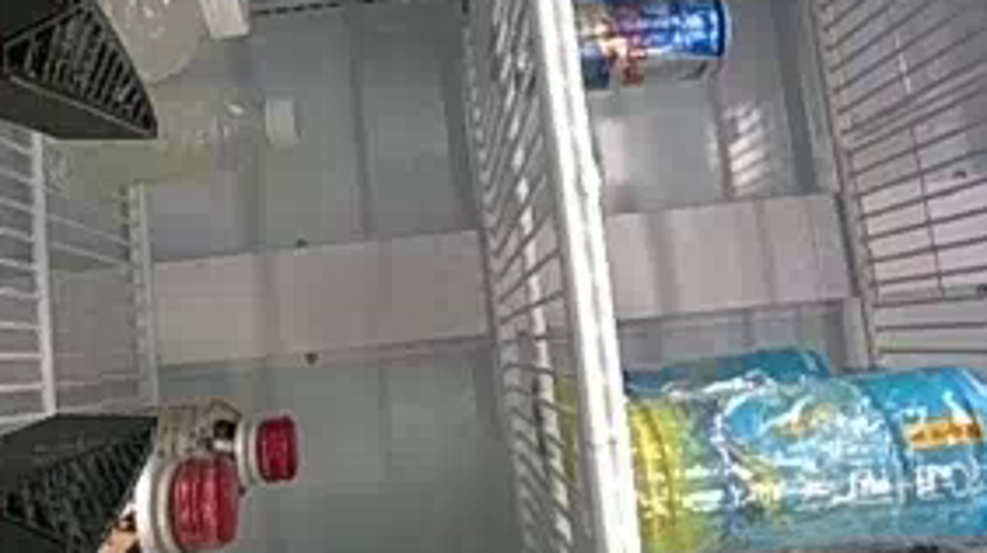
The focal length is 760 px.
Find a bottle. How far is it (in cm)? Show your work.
Location: (876, 460)
Edge pixels: (872, 375), (888, 539)
Size in the image = sqrt((888 - 872)^2 + (539 - 375)^2) = 165 px
Physical size ≈ 6.3 cm
Distance from the camera = focal length * physical size / size in the image = 760 * 6.3 / 165 = 29.0 cm
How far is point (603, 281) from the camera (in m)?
0.257
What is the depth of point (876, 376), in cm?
30.9
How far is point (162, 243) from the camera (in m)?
0.626
